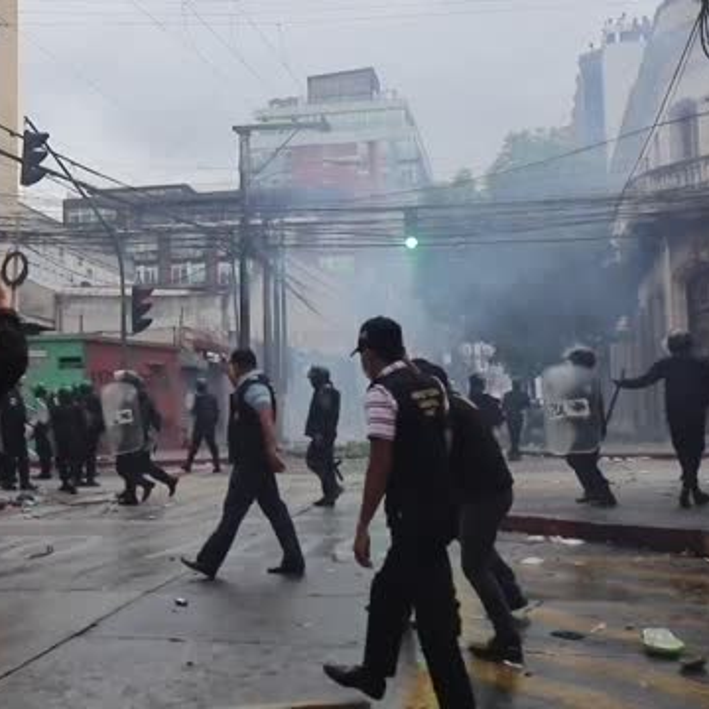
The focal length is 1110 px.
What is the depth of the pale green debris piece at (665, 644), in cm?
558.6
